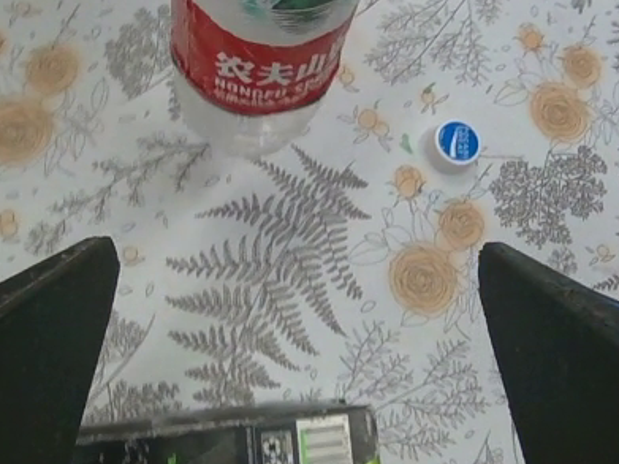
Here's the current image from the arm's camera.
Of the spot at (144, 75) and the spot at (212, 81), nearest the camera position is the spot at (212, 81).
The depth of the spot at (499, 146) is 38 centimeters.
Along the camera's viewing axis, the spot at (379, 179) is 36 centimeters out.
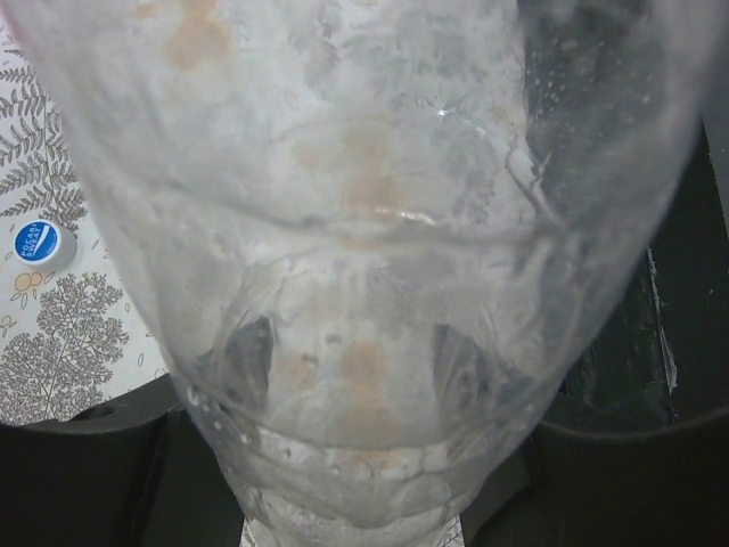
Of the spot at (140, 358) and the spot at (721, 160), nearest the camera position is the spot at (140, 358).
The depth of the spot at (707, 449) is 4 centimeters.
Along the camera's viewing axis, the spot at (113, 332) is 27 centimeters out.
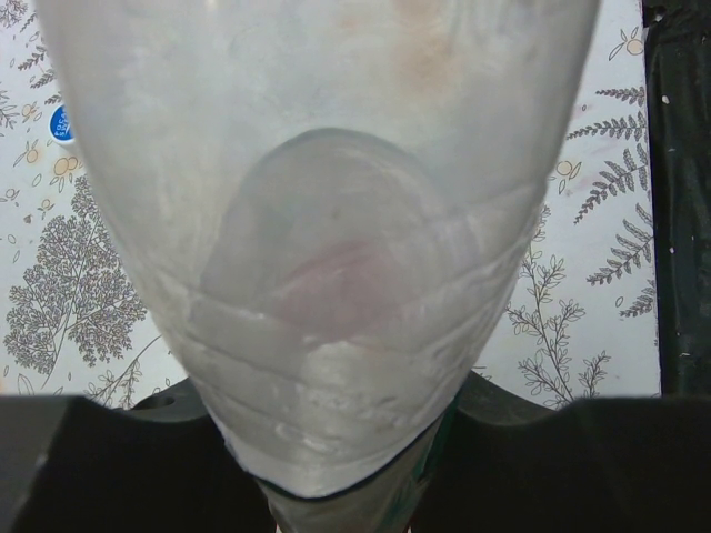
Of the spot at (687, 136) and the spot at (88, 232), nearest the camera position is the spot at (687, 136).
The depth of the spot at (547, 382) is 19 centimeters.
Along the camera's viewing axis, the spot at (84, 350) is 24 centimeters out.
